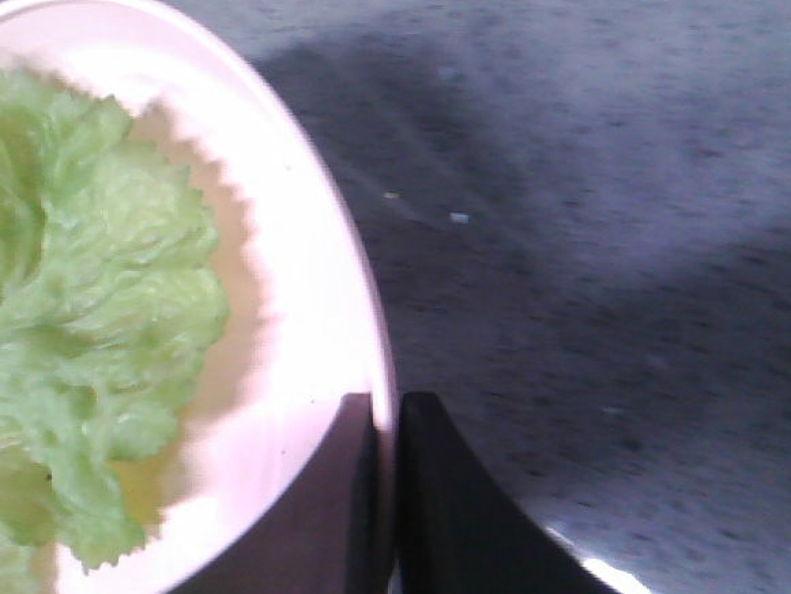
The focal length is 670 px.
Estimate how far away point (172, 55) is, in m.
0.147
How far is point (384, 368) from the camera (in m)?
0.114
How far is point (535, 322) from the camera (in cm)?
20.0
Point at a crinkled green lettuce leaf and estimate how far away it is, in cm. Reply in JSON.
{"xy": [90, 299], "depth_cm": 15.2}
